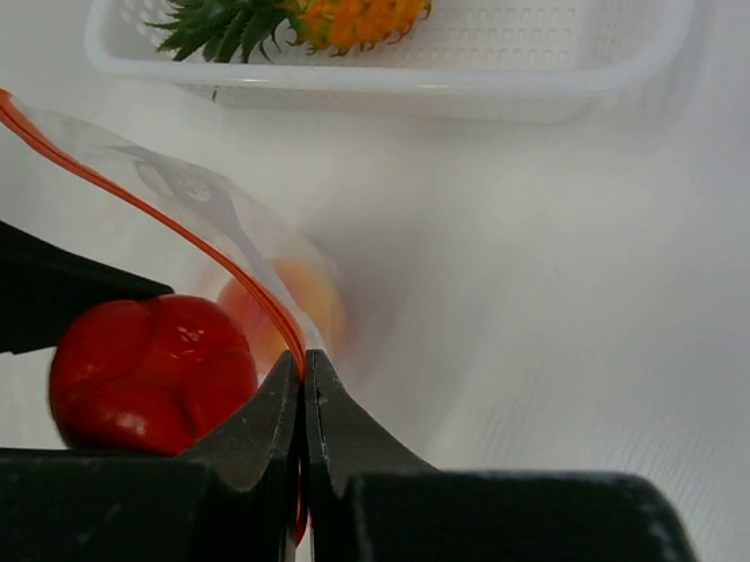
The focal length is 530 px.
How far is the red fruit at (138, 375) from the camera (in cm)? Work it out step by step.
Real span ≈ 5.9 cm
Edge pixels: (50, 375), (255, 375)
Span in pixels = 255 - 50 = 205 px
Depth = focal length * real span / span in pixels = 530 * 5.9 / 205 = 15.3 cm
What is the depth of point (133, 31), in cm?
36.7
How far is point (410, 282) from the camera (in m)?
0.349
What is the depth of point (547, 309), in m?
0.319
